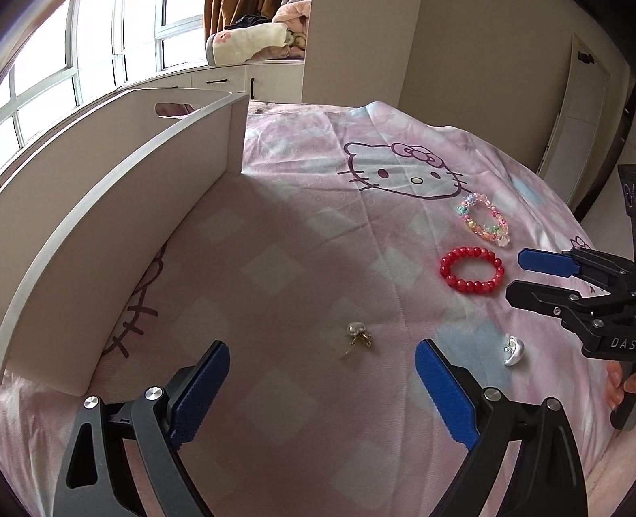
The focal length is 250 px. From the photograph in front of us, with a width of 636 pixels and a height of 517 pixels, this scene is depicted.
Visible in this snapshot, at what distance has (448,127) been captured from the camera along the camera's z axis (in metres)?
0.404

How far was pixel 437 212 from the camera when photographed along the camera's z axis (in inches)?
9.56

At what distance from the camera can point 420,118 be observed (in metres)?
0.878

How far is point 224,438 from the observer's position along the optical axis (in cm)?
10.5

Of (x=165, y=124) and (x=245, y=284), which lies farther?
(x=165, y=124)

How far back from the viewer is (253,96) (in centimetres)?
113.5

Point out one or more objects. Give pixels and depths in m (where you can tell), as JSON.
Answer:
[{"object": "white open wooden box", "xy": [126, 207], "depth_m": 0.121}, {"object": "red bead bracelet", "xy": [472, 270]}, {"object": "silver-white pearl earring", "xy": [512, 349], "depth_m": 0.146}, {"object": "pastel bead bracelet", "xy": [483, 220]}, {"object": "pink Hello Kitty bedspread", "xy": [300, 222], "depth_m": 0.219}]

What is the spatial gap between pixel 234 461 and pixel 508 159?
66.0cm

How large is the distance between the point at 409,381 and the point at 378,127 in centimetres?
38.3

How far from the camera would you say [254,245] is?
198mm

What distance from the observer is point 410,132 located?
35.3cm

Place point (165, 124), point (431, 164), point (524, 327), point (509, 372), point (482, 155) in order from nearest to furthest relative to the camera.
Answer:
point (509, 372)
point (524, 327)
point (165, 124)
point (431, 164)
point (482, 155)

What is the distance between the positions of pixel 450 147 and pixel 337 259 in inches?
11.27

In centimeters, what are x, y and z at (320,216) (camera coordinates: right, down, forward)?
(0.3, -3.8, 22.6)

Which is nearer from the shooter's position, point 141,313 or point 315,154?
point 141,313

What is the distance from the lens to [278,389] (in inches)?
5.06

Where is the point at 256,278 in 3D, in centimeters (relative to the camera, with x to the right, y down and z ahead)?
(-4.5, 1.4, 17.7)

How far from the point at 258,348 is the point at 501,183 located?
371 millimetres
